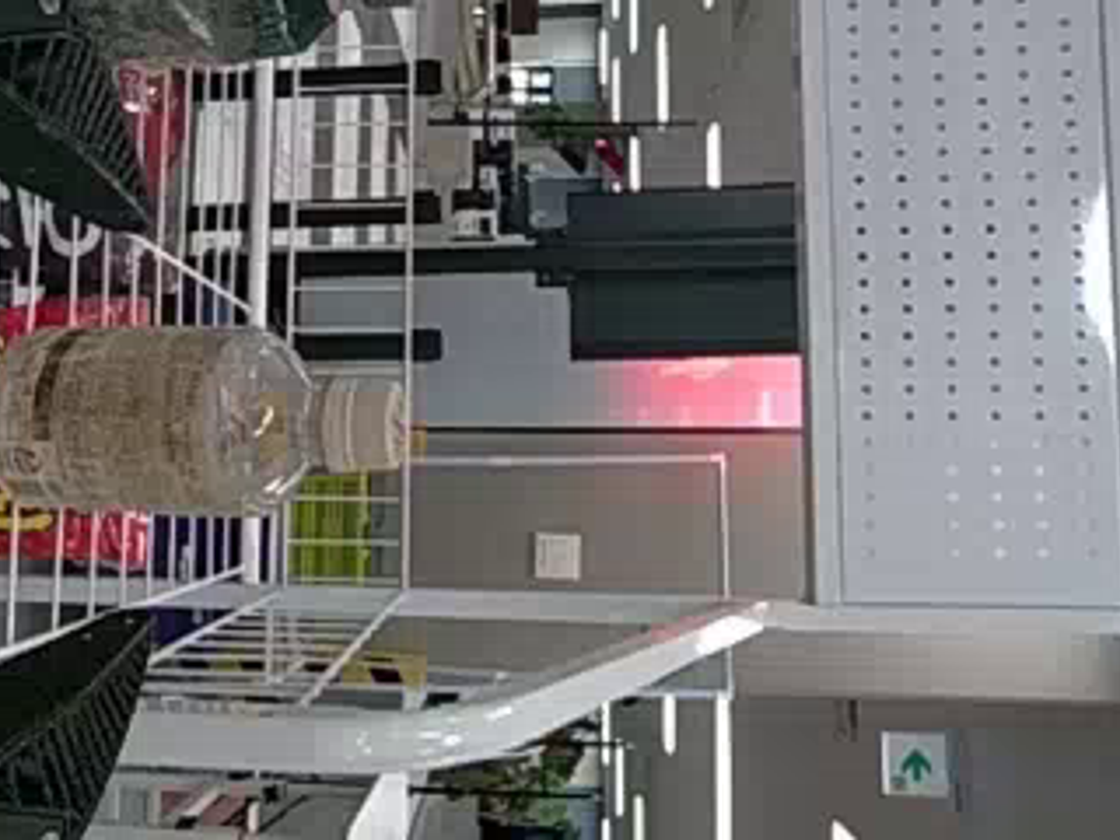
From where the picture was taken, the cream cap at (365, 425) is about 24 centimetres away.
